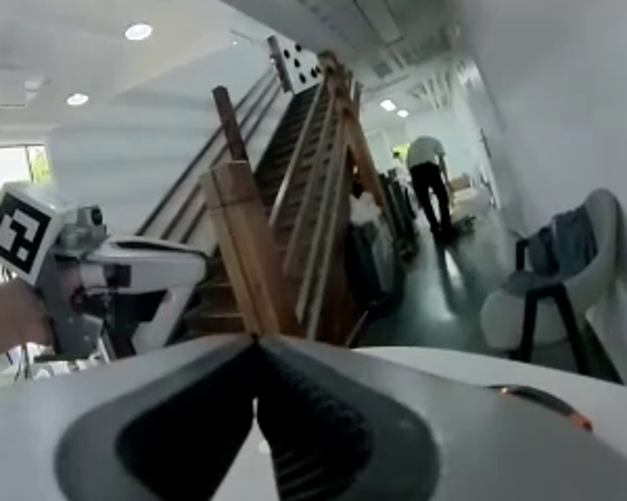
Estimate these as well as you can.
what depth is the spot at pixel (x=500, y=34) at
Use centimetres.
About 136.3 centimetres
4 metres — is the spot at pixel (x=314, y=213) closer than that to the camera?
Yes
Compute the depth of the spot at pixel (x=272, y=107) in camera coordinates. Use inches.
About 182.2 inches
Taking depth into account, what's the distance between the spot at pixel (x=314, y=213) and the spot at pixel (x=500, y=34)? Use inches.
About 58.7 inches
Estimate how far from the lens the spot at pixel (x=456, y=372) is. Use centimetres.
About 55.3 centimetres
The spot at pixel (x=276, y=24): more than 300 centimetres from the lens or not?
No
